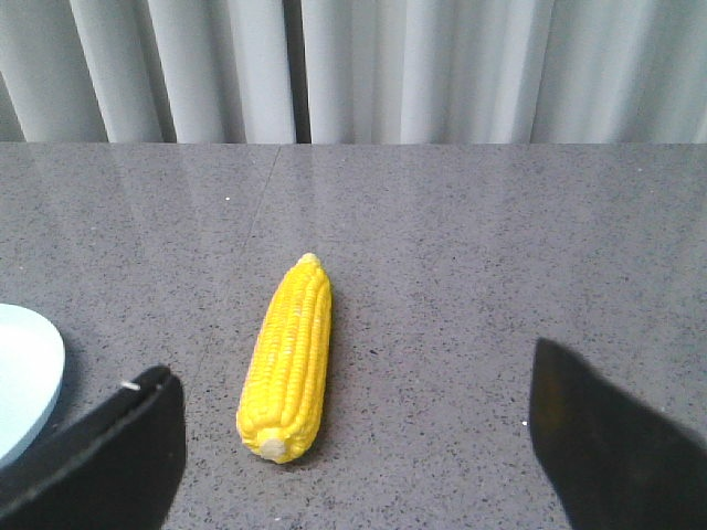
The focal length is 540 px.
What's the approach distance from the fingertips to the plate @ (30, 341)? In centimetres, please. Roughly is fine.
Estimated 25 centimetres.
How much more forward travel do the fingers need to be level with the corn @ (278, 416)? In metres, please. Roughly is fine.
0.15 metres or so.
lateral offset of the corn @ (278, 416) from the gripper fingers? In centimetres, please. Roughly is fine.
Approximately 4 centimetres left.
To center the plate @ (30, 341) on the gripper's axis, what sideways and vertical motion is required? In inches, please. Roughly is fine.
Move 9 inches left and 5 inches down.
